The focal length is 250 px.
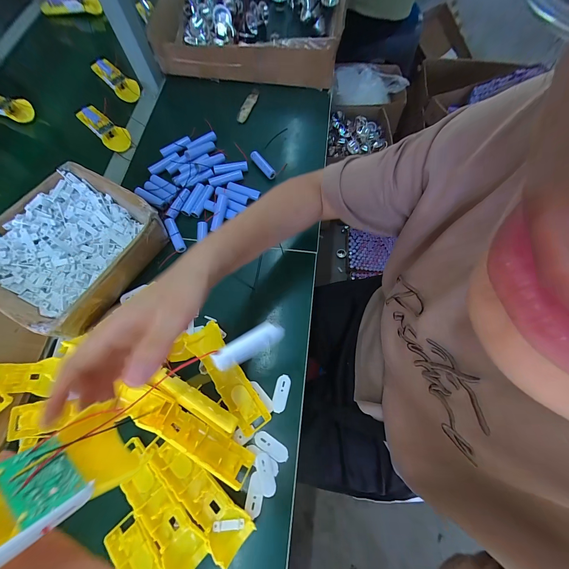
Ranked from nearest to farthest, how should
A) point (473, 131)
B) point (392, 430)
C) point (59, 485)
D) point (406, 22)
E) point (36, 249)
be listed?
point (59, 485)
point (473, 131)
point (392, 430)
point (36, 249)
point (406, 22)

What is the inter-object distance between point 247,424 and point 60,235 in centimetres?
41.4

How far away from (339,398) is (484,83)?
109.5 centimetres

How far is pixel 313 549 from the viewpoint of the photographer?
87.6 cm

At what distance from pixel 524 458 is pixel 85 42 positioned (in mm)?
1186

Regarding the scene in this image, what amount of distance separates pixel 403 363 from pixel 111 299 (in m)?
0.442

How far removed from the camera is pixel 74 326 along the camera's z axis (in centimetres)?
35.5

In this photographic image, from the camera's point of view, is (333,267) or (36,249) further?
(333,267)

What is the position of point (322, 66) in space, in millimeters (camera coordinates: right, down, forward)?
(84, -486, 567)

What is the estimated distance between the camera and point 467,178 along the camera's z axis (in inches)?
8.34

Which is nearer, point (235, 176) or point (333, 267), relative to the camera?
point (235, 176)

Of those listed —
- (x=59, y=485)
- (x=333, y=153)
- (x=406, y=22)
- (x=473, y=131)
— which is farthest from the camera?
(x=406, y=22)

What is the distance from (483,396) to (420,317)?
0.282ft

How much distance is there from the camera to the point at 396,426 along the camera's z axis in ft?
1.128

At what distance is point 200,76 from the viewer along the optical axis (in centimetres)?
57.6

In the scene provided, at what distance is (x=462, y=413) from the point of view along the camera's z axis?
0.229 m

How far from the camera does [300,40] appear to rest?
499 mm

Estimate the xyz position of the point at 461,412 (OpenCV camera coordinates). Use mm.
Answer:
(160, 116, 230)

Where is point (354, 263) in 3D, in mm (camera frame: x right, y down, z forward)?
(332, -100, 1208)

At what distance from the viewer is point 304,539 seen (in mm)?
883

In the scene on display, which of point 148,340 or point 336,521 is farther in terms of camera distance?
point 336,521

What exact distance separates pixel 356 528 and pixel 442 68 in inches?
66.94

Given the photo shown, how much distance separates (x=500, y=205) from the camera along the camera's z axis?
19.4 centimetres
